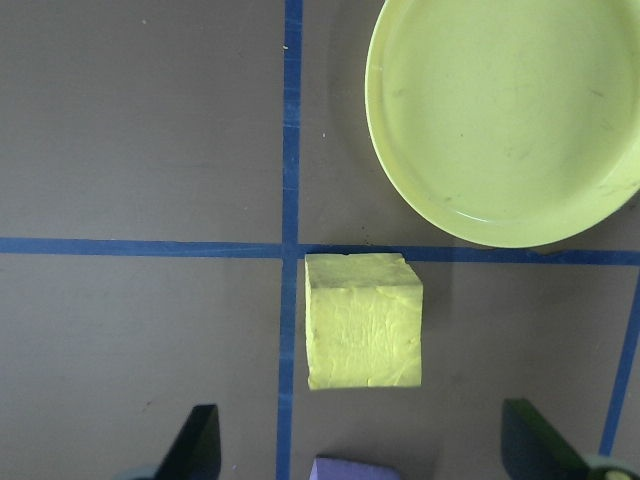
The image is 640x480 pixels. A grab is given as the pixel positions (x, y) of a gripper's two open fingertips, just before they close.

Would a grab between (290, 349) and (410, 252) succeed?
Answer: Yes

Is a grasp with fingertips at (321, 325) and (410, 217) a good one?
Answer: No

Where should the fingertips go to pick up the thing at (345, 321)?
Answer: [[287, 316], [427, 314]]

